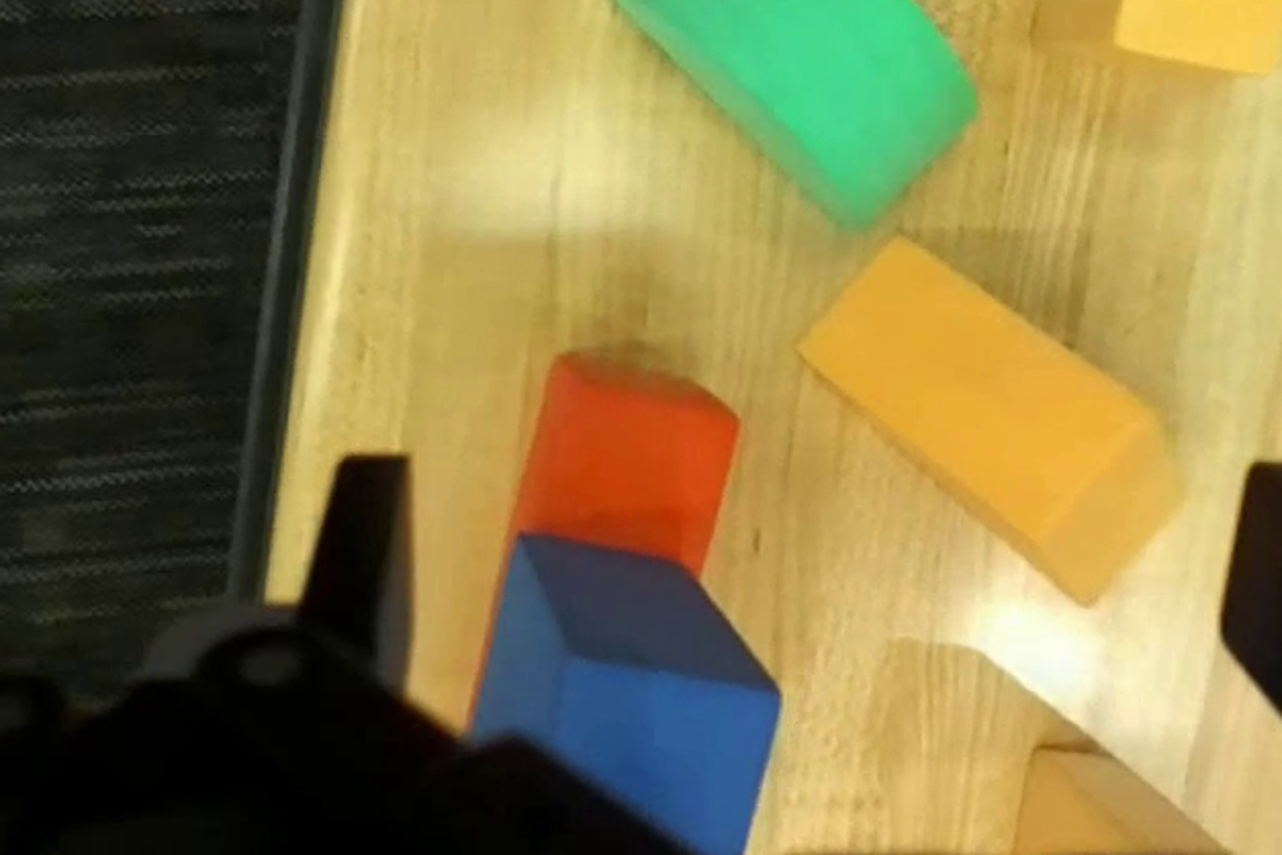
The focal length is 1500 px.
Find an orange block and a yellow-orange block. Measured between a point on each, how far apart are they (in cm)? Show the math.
Orange block: pixel (1027, 432), depth ≈ 31.8 cm
Yellow-orange block: pixel (1099, 815), depth ≈ 34.7 cm
Difference across the image ≈ 9.4 cm
Depth difference = 34.7 - 31.8 = 2.9 cm
Total distance = √(difference across the image² + depth difference²) = √(9.4² + 2.9²) = 9.8 cm
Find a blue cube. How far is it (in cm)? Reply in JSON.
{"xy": [626, 678], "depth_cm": 24.1}
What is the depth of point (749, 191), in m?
0.344
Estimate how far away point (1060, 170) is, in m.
0.354
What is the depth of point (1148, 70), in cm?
32.8
